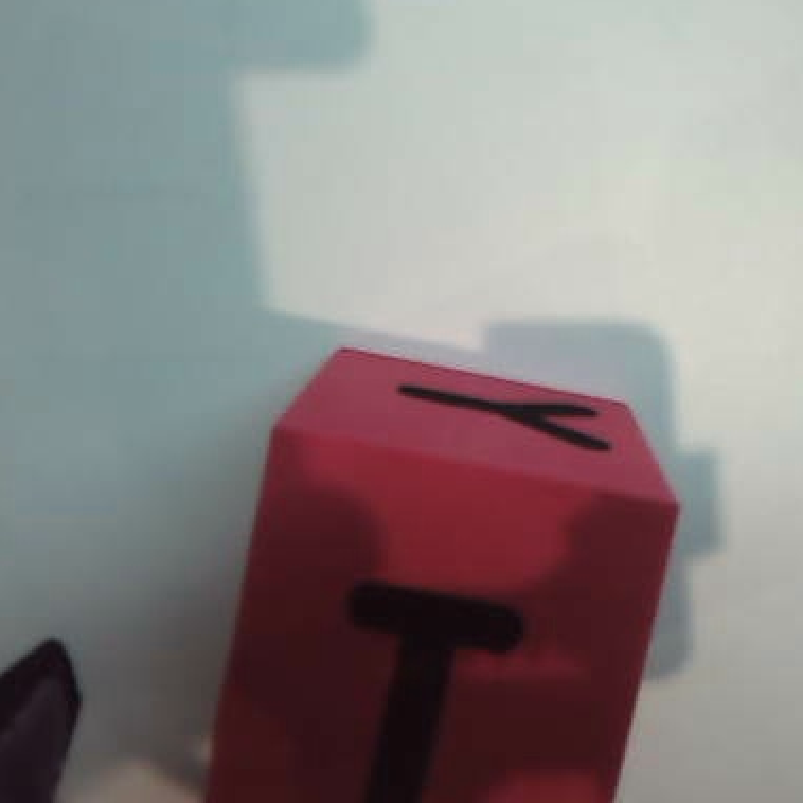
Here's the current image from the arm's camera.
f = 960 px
hand-cam up/down offset from the gripper's centerline to the red block at 465,528: 0.5 cm up
the red block at 465,528 distance along gripper axis: 1.6 cm
